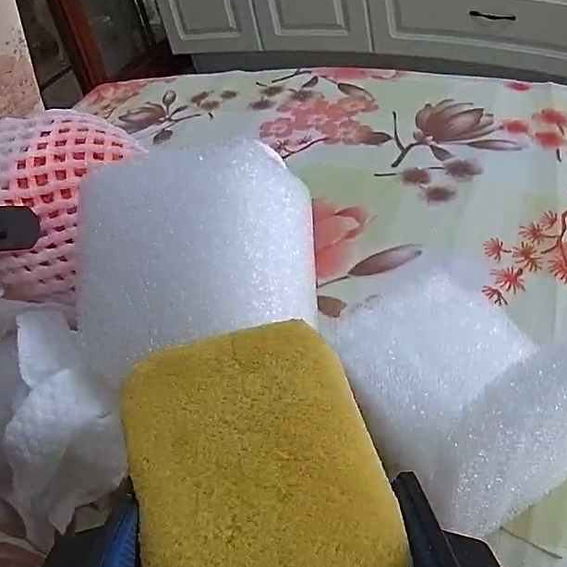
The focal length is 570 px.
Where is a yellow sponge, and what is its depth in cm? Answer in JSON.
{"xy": [274, 532], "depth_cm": 9.8}
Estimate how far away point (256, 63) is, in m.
1.744
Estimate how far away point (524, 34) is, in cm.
125.2
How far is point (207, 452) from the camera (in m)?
0.107
